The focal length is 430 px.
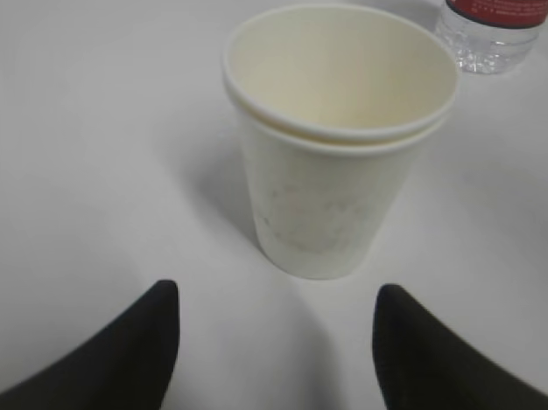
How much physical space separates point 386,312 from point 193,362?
0.249 feet

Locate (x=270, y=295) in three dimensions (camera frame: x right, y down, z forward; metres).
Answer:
(-0.001, 0.036, 0.170)

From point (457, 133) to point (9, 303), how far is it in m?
0.229

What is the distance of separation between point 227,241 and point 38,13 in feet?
0.862

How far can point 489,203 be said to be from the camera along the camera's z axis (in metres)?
0.206

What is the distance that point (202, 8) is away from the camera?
0.338 metres

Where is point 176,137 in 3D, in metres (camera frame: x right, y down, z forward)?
(-0.053, -0.037, 0.232)

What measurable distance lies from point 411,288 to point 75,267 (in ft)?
0.443

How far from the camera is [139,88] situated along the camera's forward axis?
262mm

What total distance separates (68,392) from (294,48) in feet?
0.403

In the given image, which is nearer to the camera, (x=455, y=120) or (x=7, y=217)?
(x=7, y=217)

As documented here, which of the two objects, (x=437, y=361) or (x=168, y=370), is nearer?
(x=437, y=361)

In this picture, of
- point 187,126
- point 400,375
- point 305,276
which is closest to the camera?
point 400,375

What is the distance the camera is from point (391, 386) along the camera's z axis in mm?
107

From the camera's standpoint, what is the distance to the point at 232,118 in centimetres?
24.5

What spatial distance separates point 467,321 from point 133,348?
12.9cm

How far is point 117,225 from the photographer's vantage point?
19.1 centimetres

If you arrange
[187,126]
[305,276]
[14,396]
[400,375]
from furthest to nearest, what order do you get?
[187,126] > [305,276] > [400,375] > [14,396]

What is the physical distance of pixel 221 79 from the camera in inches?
10.69

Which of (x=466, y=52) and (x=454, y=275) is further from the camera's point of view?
(x=466, y=52)

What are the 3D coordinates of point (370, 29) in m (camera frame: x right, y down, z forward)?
(0.032, -0.059, 0.144)

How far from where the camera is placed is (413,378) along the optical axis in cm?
9.4

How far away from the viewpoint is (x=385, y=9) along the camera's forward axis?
0.343 metres
